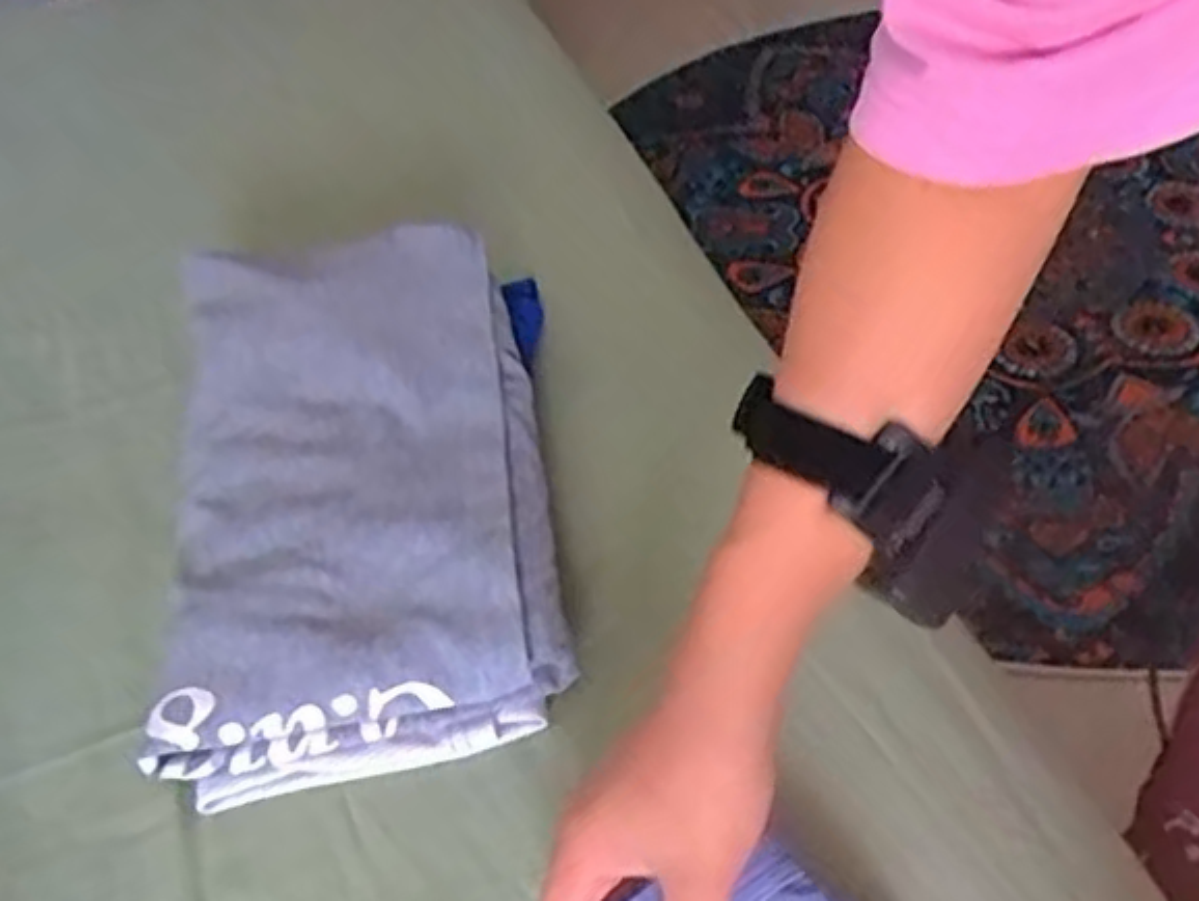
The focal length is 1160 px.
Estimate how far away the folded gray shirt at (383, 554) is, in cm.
55.0
